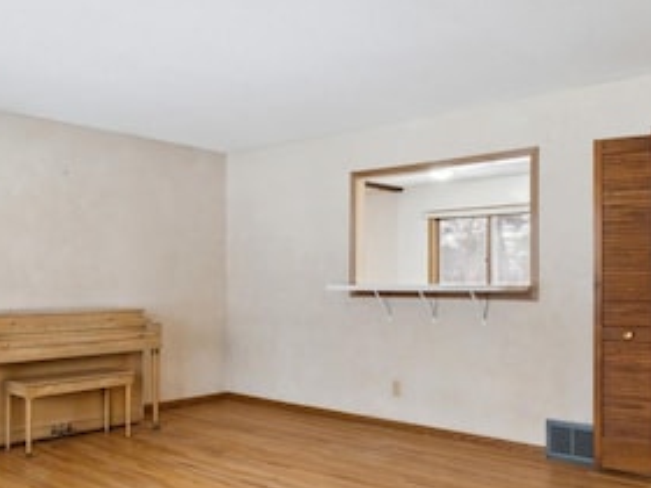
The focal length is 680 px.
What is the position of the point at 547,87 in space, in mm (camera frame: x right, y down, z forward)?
(1478, -1045, 4644)

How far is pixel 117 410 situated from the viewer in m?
5.48

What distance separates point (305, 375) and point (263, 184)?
1.87m

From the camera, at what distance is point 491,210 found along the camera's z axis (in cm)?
762

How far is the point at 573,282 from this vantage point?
462 cm

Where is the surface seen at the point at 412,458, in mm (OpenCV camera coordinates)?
(579, 1448, 4560)

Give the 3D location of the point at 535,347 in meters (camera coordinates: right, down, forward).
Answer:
(1.45, 0.72, 4.76)

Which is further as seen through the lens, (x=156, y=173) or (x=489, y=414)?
(x=156, y=173)

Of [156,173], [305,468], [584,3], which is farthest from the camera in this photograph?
[156,173]

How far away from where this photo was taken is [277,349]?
6.38 m

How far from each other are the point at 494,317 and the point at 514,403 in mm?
621

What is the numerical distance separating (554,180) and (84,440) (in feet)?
12.8

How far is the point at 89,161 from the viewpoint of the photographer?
18.8ft

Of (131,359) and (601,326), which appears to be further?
(131,359)

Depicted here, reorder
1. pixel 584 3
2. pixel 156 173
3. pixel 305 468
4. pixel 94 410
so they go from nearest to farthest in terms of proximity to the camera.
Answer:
pixel 584 3 → pixel 305 468 → pixel 94 410 → pixel 156 173

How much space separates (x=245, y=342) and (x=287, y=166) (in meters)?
1.77

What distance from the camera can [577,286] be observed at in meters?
4.59

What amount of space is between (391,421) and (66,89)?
351 centimetres

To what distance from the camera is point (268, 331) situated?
6.46m

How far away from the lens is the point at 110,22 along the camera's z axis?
3.42 meters

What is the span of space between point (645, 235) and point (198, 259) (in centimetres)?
397

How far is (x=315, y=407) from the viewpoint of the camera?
604 cm

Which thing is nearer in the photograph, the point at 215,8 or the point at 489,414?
the point at 215,8
